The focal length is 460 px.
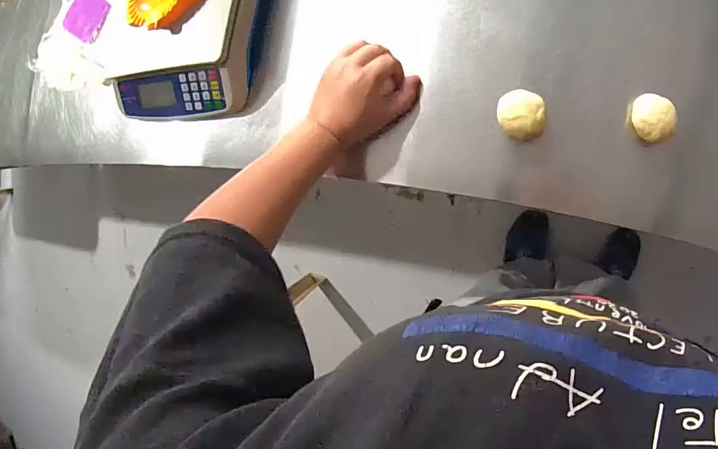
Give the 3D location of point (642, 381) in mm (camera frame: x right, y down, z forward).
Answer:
(126, 68, 169)

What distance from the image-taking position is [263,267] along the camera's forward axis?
0.346 metres

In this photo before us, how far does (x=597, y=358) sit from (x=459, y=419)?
0.073 metres

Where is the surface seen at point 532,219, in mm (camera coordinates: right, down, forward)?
(499, -24, 1274)

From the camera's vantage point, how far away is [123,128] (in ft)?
2.032

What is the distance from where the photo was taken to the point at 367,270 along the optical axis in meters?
1.345

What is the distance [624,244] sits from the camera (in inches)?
42.44

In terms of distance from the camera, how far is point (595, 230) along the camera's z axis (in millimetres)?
1086

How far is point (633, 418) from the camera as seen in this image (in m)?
0.159

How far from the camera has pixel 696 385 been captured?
0.159 meters

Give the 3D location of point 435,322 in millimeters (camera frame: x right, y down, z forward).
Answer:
(34, 43, 197)

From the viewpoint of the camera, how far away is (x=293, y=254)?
1457mm

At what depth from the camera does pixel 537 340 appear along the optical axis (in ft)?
0.589
